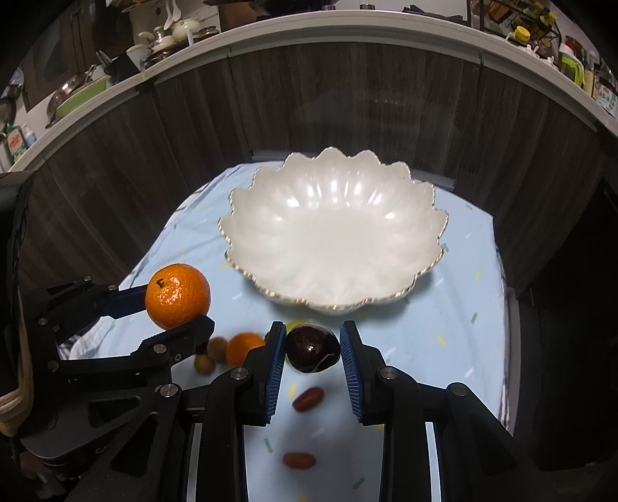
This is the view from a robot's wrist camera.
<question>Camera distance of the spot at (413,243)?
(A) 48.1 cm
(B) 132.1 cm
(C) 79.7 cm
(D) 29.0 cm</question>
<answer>(D)</answer>
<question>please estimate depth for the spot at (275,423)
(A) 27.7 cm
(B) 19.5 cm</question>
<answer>(B)</answer>
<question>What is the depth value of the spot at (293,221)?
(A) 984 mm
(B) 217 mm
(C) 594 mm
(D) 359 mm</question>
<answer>(D)</answer>
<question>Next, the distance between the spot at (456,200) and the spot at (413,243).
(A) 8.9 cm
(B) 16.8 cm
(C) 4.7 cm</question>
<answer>(B)</answer>
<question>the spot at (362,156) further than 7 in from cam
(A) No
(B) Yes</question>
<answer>(B)</answer>
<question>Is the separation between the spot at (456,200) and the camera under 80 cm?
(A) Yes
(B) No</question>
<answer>(A)</answer>
